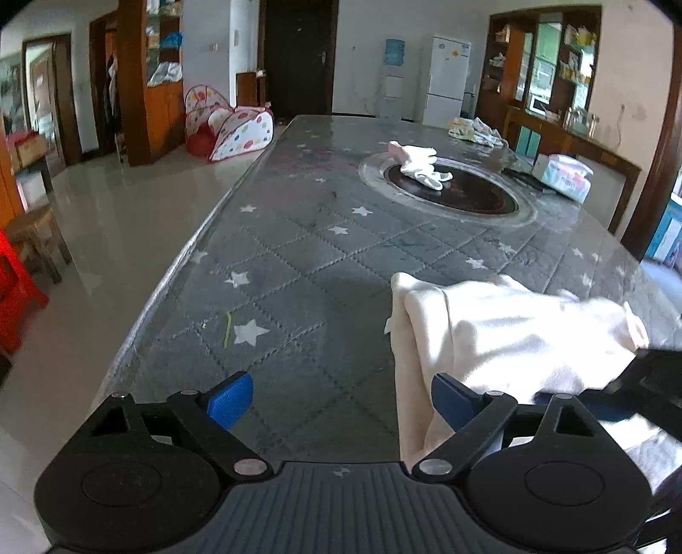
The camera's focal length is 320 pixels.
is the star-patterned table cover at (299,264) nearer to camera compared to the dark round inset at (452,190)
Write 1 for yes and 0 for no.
1

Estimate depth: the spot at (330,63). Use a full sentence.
The spot at (330,63) appears at a camera distance of 340 cm.

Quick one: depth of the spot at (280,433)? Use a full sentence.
The camera sees the spot at (280,433) at a depth of 17 cm.

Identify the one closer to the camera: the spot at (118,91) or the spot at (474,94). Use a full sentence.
Of the spot at (118,91) and the spot at (474,94), nearest the camera position is the spot at (118,91).

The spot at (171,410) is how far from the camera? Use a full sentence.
The distance from the camera to the spot at (171,410) is 8 cm.

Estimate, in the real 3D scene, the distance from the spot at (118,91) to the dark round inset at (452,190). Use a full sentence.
Taking depth into account, the spot at (118,91) and the dark round inset at (452,190) are 332 cm apart.

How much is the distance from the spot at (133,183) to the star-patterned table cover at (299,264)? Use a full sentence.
The direct distance between the spot at (133,183) and the star-patterned table cover at (299,264) works out to 283 cm.

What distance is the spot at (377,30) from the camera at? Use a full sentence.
Relative to the camera, the spot at (377,30) sits at a depth of 300 cm.

